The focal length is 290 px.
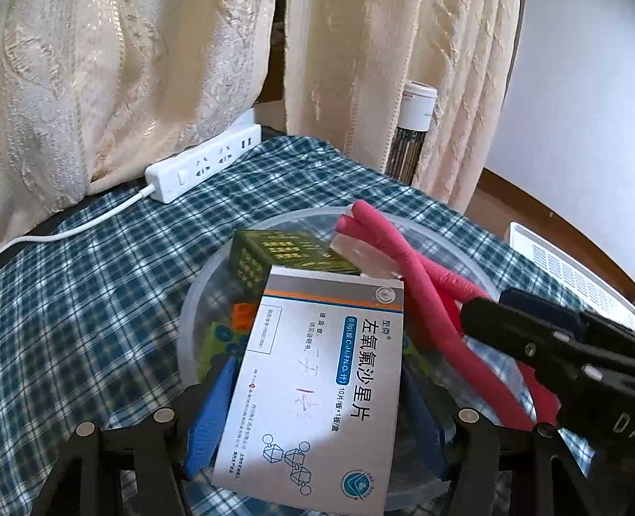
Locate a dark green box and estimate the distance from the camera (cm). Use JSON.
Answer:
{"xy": [286, 250], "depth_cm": 18.5}

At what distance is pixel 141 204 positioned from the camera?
11.76 inches

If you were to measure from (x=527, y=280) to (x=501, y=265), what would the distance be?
36 mm

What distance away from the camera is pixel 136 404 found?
0.459ft

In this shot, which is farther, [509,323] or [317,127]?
[317,127]

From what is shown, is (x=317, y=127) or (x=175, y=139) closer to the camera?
(x=175, y=139)

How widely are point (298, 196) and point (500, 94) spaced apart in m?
1.25

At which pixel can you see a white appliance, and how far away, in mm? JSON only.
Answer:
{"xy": [563, 264], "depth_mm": 508}

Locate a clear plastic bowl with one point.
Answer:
(196, 311)

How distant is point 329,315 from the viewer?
11.9 centimetres

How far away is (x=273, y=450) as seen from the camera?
0.08m

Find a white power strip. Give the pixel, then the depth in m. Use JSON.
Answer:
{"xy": [206, 161], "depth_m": 0.333}

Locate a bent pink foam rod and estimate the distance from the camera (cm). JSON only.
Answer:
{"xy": [408, 264], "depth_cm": 18.8}

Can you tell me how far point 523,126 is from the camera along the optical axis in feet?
5.63

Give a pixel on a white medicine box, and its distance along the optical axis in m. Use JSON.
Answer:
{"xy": [324, 366], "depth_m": 0.104}

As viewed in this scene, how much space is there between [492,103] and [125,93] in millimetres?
1358

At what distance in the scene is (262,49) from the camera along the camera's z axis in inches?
11.51

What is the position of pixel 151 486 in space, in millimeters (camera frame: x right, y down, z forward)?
(-38, 51, 42)

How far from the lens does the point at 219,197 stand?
31.5 centimetres

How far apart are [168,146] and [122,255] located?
13.6 centimetres

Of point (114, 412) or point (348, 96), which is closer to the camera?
point (114, 412)

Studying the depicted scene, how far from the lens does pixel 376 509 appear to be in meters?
0.07

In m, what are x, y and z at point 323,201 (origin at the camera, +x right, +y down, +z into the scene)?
(0.007, -0.063, 0.318)
